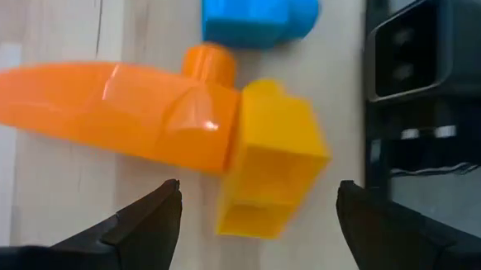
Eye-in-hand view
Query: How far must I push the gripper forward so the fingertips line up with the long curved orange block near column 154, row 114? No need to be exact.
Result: 1 cm
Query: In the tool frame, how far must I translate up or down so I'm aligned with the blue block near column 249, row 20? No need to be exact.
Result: 7 cm up
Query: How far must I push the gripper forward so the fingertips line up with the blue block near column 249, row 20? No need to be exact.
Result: 4 cm
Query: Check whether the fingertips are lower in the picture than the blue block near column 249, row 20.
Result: yes
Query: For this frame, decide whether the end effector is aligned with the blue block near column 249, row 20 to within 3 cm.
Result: no
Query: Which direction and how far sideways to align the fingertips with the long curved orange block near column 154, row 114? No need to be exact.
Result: 4 cm left
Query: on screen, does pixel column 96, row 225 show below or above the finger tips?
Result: below
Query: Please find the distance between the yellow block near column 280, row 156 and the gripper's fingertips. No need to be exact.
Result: 2 cm
